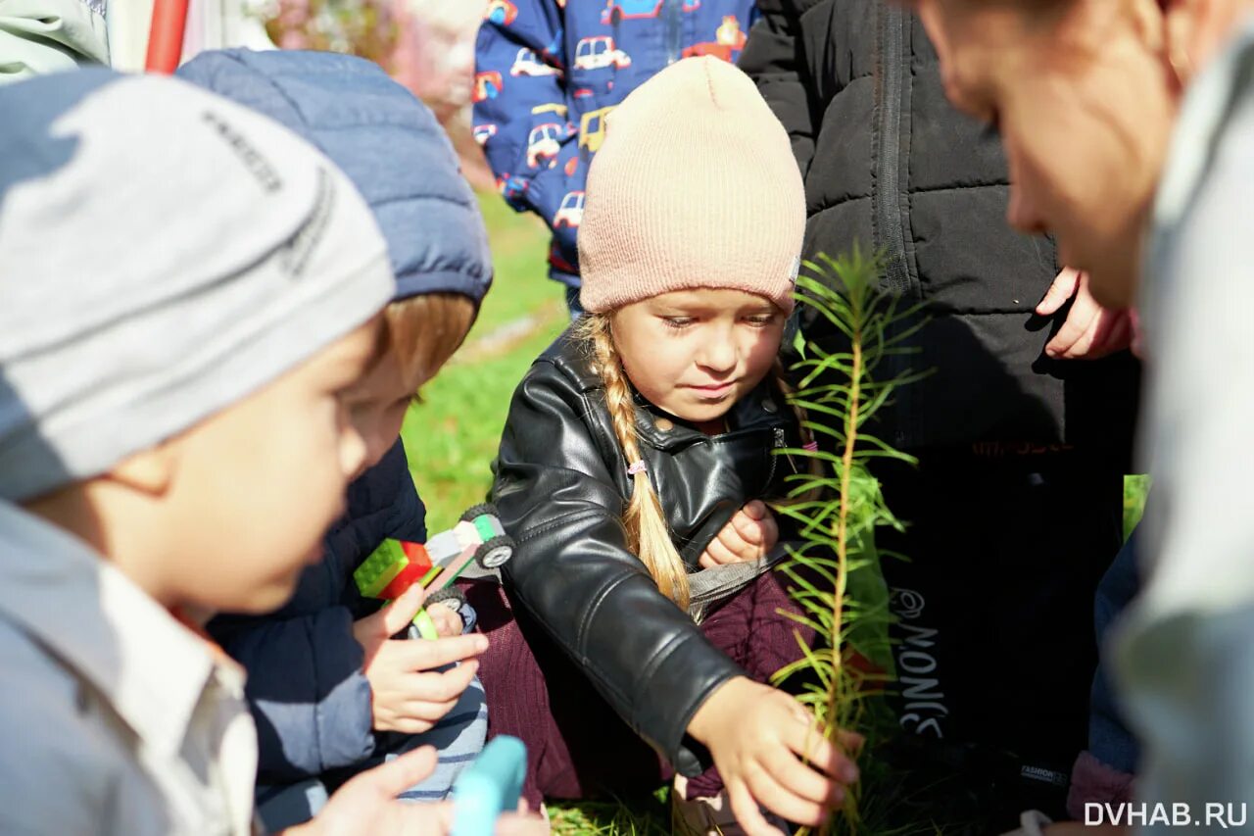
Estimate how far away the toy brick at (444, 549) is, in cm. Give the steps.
Edges: (432, 562), (469, 535)
Physical span ≈ 8.4 cm
Span in pixels = √((469 - 432)² + (562 - 535)²) = 46 px
Focal length ≈ 1160 px
Distance = focal length × physical span / span in pixels = 1160 × 8.4 / 46 = 211.8 cm
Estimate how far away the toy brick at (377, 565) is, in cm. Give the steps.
Edges: (398, 540), (363, 597)
Physical span ≈ 12.1 cm
Span in pixels = √((398 - 363)² + (597 - 540)²) = 67 px
Distance = focal length × physical span / span in pixels = 1160 × 12.1 / 67 = 209.5 cm
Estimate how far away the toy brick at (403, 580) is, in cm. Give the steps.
Edges: (378, 596), (431, 567)
Physical span ≈ 10.9 cm
Span in pixels = √((431 - 378)² + (596 - 567)²) = 60 px
Distance = focal length × physical span / span in pixels = 1160 × 10.9 / 60 = 210.7 cm
